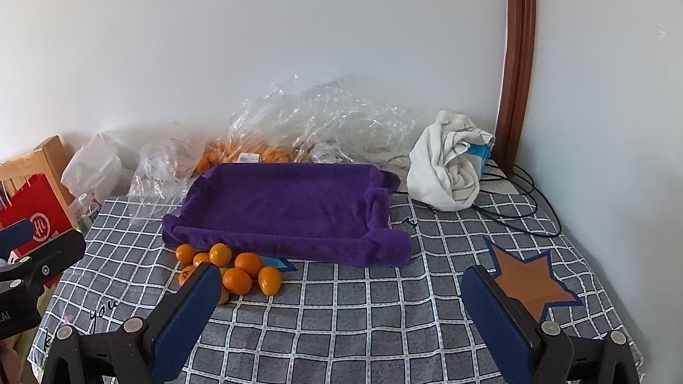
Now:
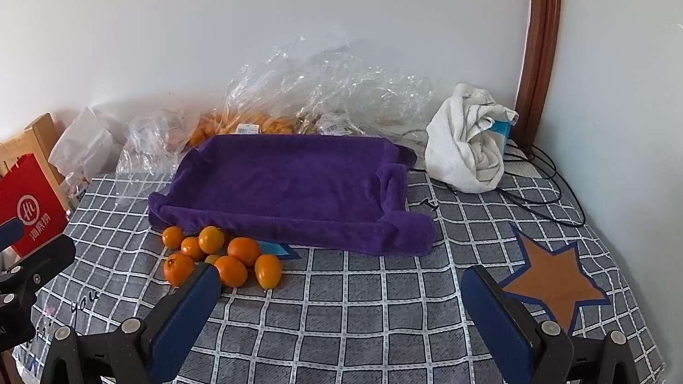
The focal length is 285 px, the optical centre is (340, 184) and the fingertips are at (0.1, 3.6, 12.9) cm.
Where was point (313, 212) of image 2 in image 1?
[307, 231]
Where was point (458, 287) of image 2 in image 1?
[432, 291]
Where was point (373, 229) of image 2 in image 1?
[359, 245]
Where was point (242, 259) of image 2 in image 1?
[247, 271]
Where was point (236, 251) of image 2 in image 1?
[242, 264]
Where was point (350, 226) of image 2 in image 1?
[339, 242]
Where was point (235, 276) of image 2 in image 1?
[241, 286]
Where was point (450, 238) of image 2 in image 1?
[427, 251]
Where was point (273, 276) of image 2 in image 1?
[274, 284]
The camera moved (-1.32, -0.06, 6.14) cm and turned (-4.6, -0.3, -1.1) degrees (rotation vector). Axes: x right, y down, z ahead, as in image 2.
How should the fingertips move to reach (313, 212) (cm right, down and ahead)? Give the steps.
In image 1: (307, 231)
Lens distortion: small
Without the rotation = (307, 231) rotated by (4.6, 0.3, 1.1) degrees = (308, 207)
Disparity in x = 308 - 313 = -5 px, too small to triangulate
Depth ≈ 39.0 cm
Right of the camera = (x - centre x) × depth / focal length = (313 - 340) × 39.0 / 285 = -3.7 cm
Down from the camera = (y - centre y) × depth / focal length = (212 - 184) × 39.0 / 285 = 3.8 cm
Offset = (right, down, depth) - fingertips = (-3.7, 3.8, 39.0) - (0.1, 3.6, 12.9) = (-3.8, 0.2, 26.1) cm
Between the fingers? no
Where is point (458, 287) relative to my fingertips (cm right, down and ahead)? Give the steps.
In image 1: (432, 291)
Lens distortion: too large to triangulate
Depth ≈ 27.8 cm
Right of the camera ≈ 12.8 cm
Down from the camera ≈ 11.2 cm
Offset = (right, down, depth) - fingertips = (12.8, 11.2, 27.8) - (0.1, 3.6, 12.9) = (12.7, 7.6, 14.9) cm
Between the fingers? no
